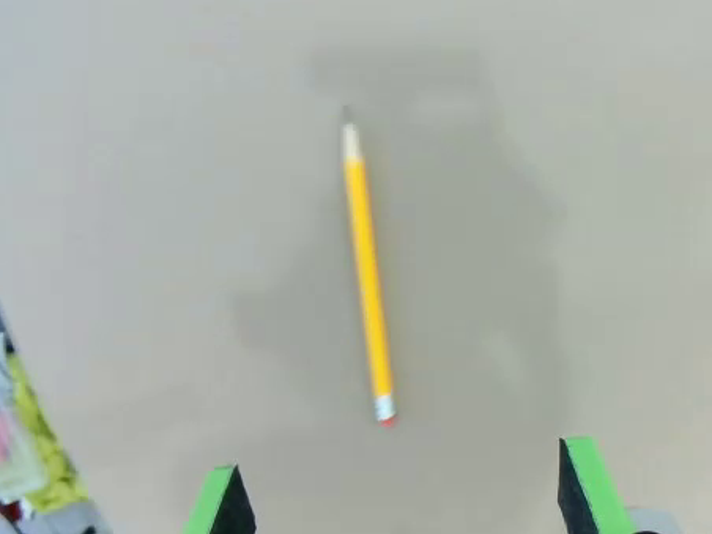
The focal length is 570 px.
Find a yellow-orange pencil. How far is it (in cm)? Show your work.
Pixel: (366, 281)
Endpoints: (347, 109), (387, 426)
Size in the image = √((387 - 347)² + (426 - 109)²) = 320 px
Real size ≈ 16.2 cm
Distance from the camera = focal length · real size / size in the image = 570 · 16.2 / 320 = 28.9 cm
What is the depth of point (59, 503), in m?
1.308
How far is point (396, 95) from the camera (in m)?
0.257
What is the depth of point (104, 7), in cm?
25.0
